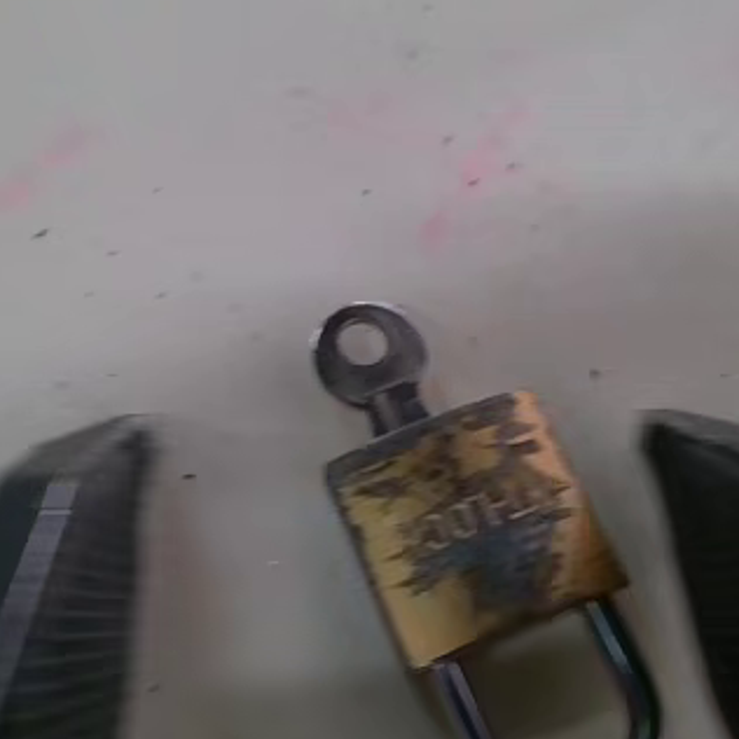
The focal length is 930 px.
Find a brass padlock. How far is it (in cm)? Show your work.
Location: (464, 510)
Edges: (381, 607), (588, 503)
Apparent size = √((588 − 381)² + (607 − 503)²) = 232 px
Physical size ≈ 2.3 cm
Distance from the camera = focal length × physical size / apparent size = 930 × 2.3 / 232 = 9.2 cm
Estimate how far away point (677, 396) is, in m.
0.11
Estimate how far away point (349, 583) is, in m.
0.10
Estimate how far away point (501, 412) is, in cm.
9.7
